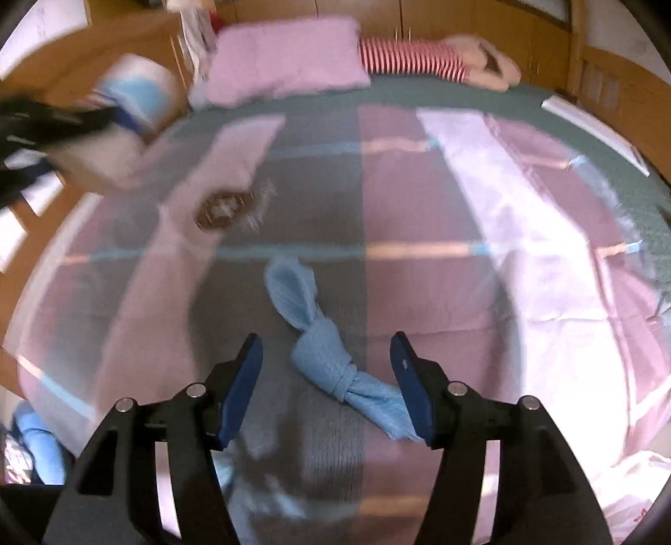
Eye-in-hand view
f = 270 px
Input: Using depth, how far is the spot at (285,344) from the pink-and-grey striped quilt at (483,267)? Report lengths in mm.
Output: 183 millimetres.
Input: I'd like the distance from the camera to the pink-and-grey striped quilt at (483,267). Report lengths in mm.
Output: 215 millimetres.
Input: I want the one farther from the camera, the light blue knotted cloth at (319,340) or the spot at (155,202).
Output: The spot at (155,202).
Input: How far back from the lens is the spot at (156,385)? Report lengths in mm.
Output: 170 millimetres.
Input: Please report the distance between the lens and the spot at (167,361). Report lengths in mm.
Output: 184 millimetres.
Input: Tell me if the spot at (234,376) is farther away than the spot at (526,309).
Output: Nope.
Input: What distance is the spot at (285,344) from the camera at? Report lengths in mm.
Output: 190 millimetres.
